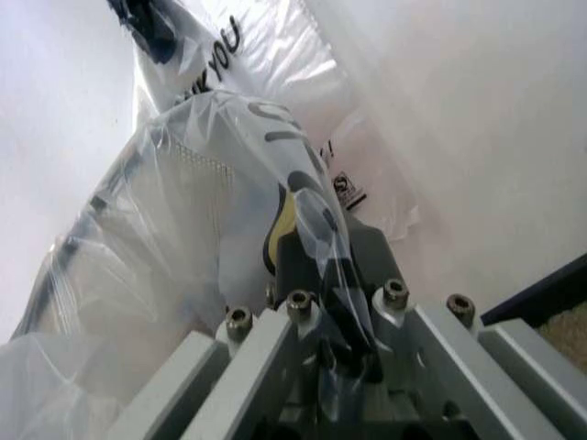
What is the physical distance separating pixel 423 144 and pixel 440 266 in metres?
0.139

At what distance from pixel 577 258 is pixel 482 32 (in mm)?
261

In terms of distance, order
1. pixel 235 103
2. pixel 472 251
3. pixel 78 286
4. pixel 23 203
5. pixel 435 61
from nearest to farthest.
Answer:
pixel 235 103
pixel 78 286
pixel 435 61
pixel 472 251
pixel 23 203

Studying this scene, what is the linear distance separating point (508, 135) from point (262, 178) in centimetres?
34.4

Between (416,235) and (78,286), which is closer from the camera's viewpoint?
(78,286)

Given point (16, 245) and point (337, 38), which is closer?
point (337, 38)

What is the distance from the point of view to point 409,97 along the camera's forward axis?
351mm

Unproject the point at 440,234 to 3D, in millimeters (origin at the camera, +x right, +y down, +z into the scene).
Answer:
(203, 12, 402)

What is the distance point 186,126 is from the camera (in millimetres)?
158

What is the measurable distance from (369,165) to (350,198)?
41mm

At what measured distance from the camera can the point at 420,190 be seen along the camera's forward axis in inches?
15.09

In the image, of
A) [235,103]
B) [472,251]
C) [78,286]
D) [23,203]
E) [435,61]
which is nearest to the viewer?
[235,103]

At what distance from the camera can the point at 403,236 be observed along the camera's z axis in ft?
1.292

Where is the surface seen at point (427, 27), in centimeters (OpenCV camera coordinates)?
(15.0, -16.0, 32.3)

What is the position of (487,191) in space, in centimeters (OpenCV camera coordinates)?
(24.8, -2.9, 37.3)

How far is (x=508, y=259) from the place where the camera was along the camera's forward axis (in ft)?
1.309

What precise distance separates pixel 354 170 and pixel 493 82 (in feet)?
0.556

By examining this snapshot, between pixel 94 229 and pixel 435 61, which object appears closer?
pixel 94 229

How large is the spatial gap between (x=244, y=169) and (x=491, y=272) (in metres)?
0.405

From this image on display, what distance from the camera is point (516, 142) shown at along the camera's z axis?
0.349 metres

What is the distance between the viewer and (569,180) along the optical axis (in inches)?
13.93

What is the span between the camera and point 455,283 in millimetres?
423

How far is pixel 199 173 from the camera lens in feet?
0.536
